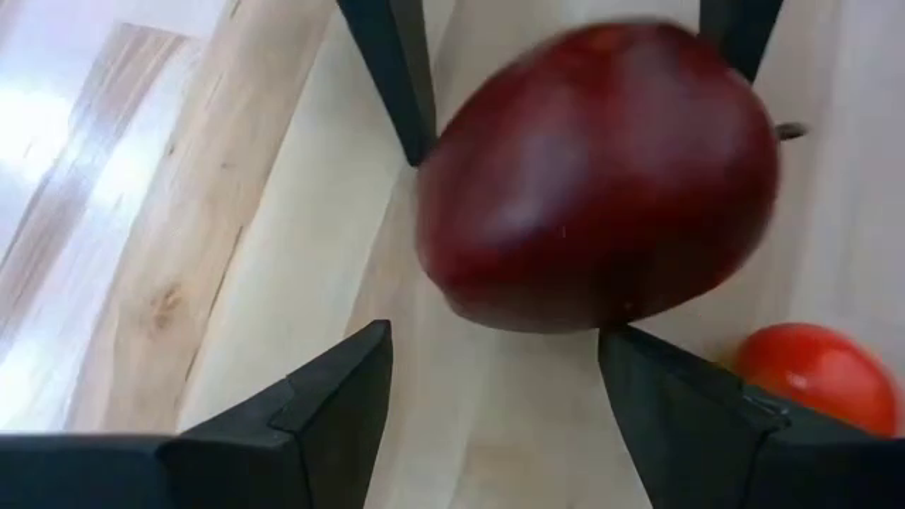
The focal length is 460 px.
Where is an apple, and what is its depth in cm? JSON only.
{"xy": [594, 168], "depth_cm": 8.0}
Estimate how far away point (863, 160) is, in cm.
13.7
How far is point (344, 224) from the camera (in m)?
0.152
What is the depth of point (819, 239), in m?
0.134
